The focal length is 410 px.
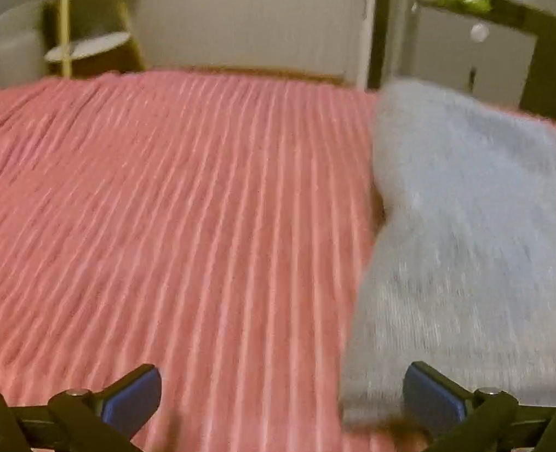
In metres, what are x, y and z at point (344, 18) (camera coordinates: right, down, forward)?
(0.283, -0.909, 1.621)

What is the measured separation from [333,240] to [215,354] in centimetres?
10.4

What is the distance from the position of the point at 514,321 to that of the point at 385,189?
0.095 m

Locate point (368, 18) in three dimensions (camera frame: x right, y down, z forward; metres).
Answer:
(0.323, -0.763, 1.341)

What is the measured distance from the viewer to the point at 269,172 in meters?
0.311

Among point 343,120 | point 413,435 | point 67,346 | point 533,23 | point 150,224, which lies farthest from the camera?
point 533,23

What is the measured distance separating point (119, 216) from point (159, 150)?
88 millimetres

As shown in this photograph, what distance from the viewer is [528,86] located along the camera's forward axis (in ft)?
3.986

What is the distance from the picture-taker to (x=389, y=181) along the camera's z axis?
0.697 feet

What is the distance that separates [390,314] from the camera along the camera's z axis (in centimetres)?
16.9

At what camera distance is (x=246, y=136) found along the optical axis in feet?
1.148

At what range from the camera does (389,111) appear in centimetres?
27.3

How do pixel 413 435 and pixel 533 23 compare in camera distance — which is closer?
pixel 413 435

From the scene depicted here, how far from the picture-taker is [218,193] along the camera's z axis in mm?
293

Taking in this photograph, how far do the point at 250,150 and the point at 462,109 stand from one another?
17.0 cm

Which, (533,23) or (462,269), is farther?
(533,23)

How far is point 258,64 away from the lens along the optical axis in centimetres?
185.7

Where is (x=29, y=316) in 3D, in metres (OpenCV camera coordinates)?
(-0.146, 0.049, 0.205)

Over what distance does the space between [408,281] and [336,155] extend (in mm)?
175

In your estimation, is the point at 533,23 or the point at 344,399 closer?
the point at 344,399

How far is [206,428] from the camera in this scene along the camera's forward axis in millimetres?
164

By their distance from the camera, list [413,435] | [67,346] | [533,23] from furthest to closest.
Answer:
[533,23], [67,346], [413,435]

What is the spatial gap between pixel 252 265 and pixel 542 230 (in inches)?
6.97
